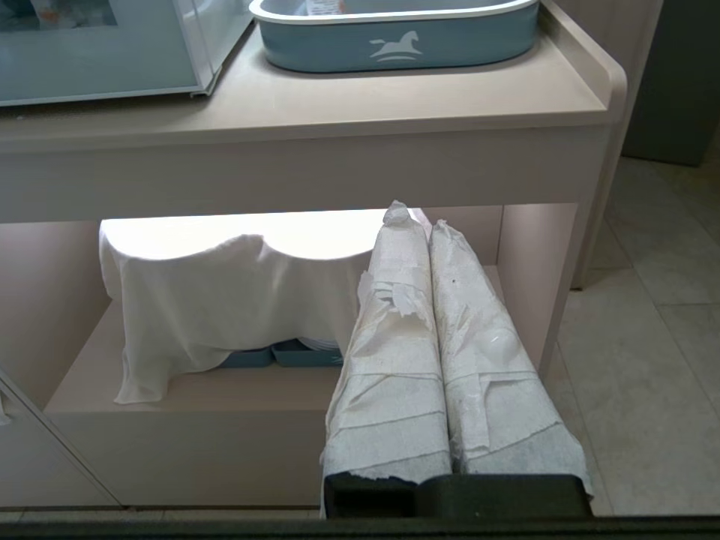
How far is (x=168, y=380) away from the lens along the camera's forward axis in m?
0.870

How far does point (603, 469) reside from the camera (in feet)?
3.530

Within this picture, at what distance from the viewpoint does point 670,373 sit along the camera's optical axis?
1.235 metres

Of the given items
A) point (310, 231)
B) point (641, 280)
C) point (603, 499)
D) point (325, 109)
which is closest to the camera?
point (325, 109)

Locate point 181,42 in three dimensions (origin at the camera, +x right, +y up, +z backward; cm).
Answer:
(-17.0, 21.8, -47.4)

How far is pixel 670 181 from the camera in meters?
1.807

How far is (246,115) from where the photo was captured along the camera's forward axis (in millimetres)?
486

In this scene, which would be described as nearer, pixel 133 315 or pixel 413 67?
pixel 413 67

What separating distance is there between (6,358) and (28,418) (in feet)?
0.471

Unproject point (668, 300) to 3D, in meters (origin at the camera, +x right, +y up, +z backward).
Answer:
(0.924, -0.091, -1.409)

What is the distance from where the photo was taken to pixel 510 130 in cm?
45.7

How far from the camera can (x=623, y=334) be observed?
1.339 m

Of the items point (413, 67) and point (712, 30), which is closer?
point (413, 67)

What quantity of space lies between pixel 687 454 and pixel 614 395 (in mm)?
196

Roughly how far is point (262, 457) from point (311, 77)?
2.254 ft

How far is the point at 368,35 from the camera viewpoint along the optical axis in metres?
0.526

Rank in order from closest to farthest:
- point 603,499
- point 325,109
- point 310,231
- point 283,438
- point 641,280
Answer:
point 325,109
point 310,231
point 283,438
point 603,499
point 641,280

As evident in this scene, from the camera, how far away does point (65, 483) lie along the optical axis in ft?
3.379

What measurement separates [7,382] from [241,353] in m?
0.361

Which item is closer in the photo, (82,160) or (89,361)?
(82,160)

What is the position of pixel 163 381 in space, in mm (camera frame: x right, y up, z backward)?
(-339, -192, -853)

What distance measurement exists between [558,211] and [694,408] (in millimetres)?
924

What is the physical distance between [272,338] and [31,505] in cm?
77.2
